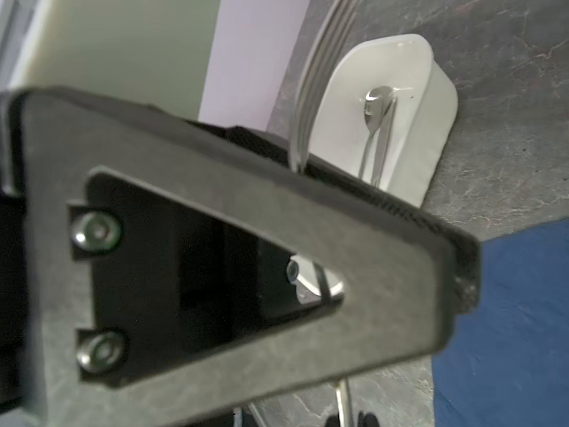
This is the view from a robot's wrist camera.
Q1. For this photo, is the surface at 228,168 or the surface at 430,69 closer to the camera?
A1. the surface at 228,168

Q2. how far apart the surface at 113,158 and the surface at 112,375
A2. 4 centimetres

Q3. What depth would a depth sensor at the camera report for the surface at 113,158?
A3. 7 centimetres

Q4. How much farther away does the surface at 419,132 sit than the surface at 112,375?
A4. 23 centimetres

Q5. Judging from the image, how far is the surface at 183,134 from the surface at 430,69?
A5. 28 centimetres

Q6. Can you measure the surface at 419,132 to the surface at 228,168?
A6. 28 centimetres

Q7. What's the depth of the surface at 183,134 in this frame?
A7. 7 centimetres

